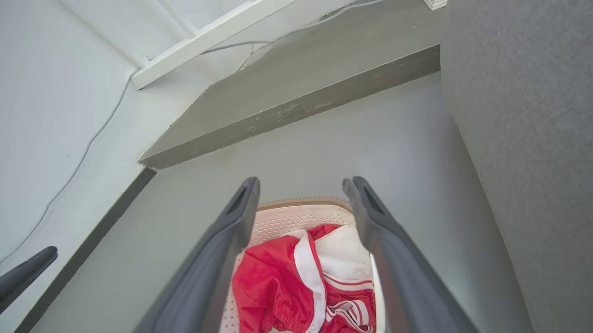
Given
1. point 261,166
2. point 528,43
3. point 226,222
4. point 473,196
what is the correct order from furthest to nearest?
point 261,166 → point 473,196 → point 528,43 → point 226,222

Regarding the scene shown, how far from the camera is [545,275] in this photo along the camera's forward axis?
0.178 meters

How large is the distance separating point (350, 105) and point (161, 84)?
627mm

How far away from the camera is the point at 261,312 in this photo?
371 mm

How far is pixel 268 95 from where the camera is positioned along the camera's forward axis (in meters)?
0.655

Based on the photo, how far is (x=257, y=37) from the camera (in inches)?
33.30

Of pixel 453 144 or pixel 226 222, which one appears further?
pixel 453 144

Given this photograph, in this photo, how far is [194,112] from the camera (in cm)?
80.0

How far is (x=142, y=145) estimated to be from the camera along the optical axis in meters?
0.787

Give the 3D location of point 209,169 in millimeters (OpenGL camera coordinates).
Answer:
(-285, -16, -724)

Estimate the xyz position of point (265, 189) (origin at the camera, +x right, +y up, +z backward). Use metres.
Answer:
(-0.083, -0.065, -0.581)

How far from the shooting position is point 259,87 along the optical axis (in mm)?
699

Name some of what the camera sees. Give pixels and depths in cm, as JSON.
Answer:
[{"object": "basket", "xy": [296, 216], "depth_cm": 41.3}]

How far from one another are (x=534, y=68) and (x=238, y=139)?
666 millimetres

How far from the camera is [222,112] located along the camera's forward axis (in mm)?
718

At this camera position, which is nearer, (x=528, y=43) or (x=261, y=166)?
(x=528, y=43)

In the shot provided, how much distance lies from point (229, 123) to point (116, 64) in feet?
1.228

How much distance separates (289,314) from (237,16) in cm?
64.7
